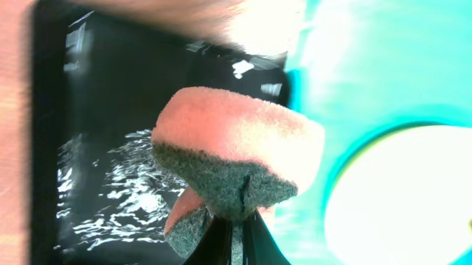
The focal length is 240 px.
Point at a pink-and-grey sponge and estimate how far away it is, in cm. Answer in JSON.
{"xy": [236, 148], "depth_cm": 7.2}
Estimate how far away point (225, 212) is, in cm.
7.9
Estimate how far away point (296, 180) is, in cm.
8.2
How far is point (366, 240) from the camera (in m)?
0.28
